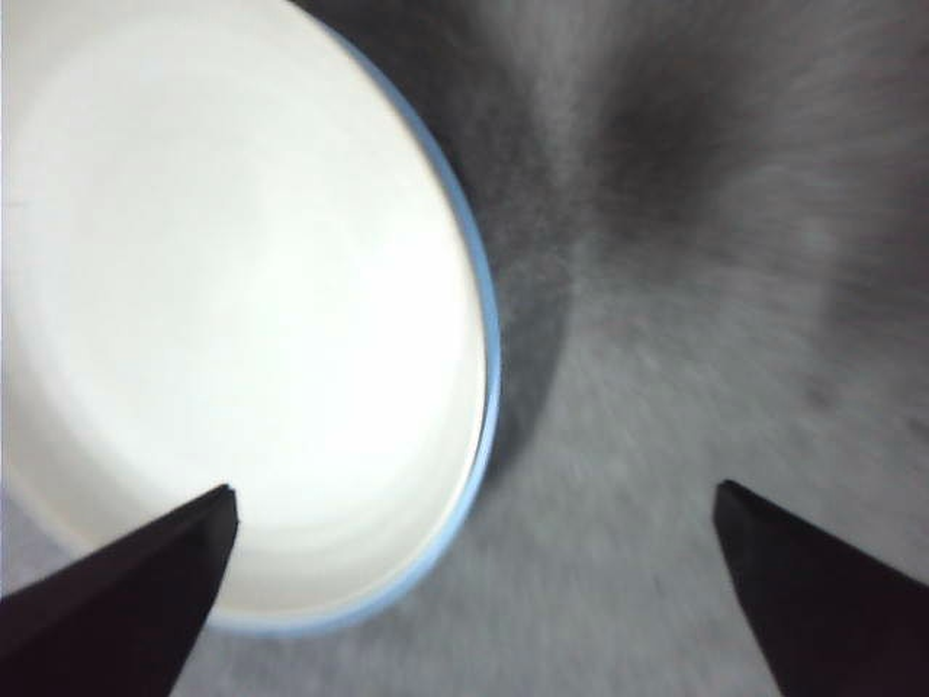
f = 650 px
The distance from the fingertips to the white plate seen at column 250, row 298 is 0.123 m.
